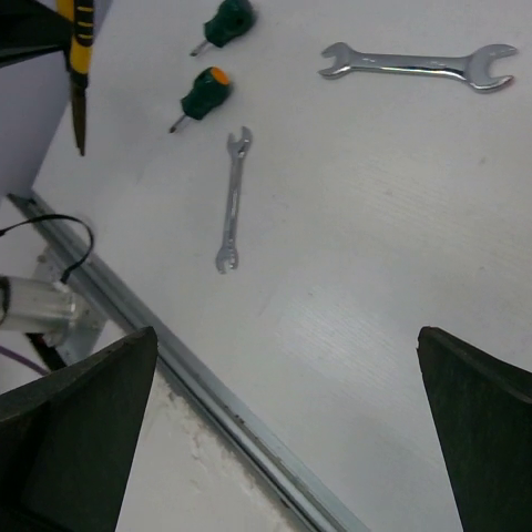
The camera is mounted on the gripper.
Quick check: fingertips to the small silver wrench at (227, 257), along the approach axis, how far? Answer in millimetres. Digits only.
209
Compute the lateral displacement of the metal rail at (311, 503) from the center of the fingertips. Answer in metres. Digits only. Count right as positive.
+0.018
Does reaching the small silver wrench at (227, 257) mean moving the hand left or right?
left
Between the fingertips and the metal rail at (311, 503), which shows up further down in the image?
the metal rail at (311, 503)
